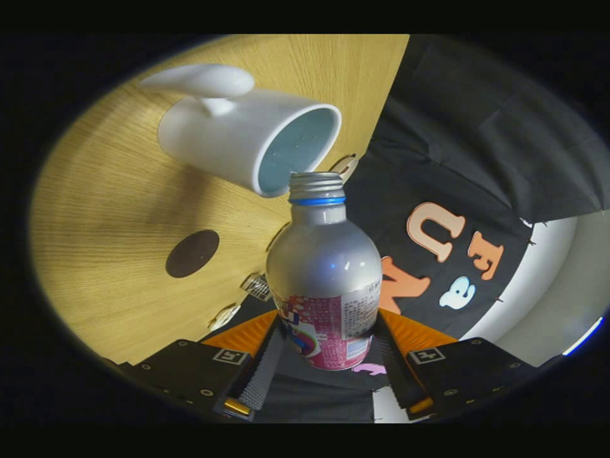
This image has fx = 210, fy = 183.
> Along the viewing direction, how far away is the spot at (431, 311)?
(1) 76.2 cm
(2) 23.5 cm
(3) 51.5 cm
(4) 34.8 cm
1
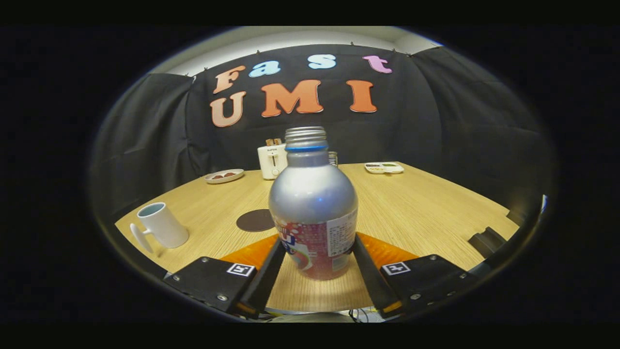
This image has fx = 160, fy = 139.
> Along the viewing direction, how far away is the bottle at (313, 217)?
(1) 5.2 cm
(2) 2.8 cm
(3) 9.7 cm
3
